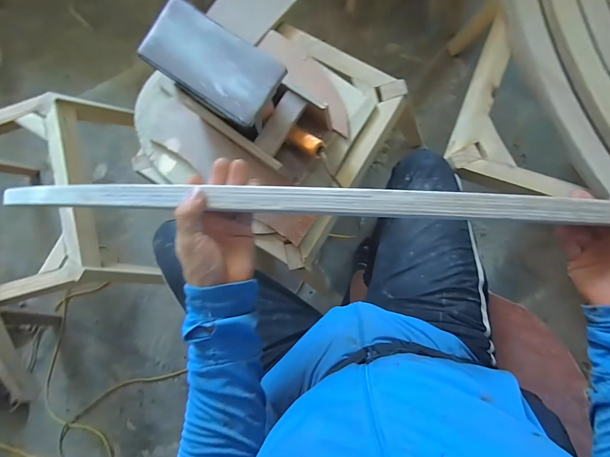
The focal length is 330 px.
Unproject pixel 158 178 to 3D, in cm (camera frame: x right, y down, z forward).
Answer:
(-32.2, -11.0, 74.4)

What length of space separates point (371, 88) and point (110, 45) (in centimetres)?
115.1

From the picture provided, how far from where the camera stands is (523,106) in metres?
0.897

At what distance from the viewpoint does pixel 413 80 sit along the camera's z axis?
1.090 meters

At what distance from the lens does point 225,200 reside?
1.125ft

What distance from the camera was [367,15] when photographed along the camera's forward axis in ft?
3.243

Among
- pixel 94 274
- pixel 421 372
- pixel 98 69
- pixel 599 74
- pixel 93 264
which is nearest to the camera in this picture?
pixel 421 372

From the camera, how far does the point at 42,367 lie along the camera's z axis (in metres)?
1.207

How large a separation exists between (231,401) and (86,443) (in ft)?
3.854

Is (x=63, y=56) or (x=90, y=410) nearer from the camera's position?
(x=90, y=410)

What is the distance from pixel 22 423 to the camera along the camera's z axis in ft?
4.036

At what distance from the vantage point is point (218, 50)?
500 millimetres

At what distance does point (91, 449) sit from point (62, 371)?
0.281m

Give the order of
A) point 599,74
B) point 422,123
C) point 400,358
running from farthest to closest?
point 422,123 > point 599,74 > point 400,358

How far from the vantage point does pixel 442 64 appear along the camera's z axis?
1060 millimetres

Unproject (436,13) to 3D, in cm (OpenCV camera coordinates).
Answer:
(40.5, -66.2, 97.3)

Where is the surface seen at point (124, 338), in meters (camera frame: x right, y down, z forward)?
(-0.611, 0.375, 1.153)

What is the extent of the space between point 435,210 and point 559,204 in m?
0.127

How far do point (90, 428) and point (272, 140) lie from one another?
3.955 ft

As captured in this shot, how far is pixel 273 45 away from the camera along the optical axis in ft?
2.251

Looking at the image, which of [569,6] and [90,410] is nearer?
[569,6]

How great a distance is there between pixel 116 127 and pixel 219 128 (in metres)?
0.824

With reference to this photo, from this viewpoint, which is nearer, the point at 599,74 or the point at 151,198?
the point at 151,198
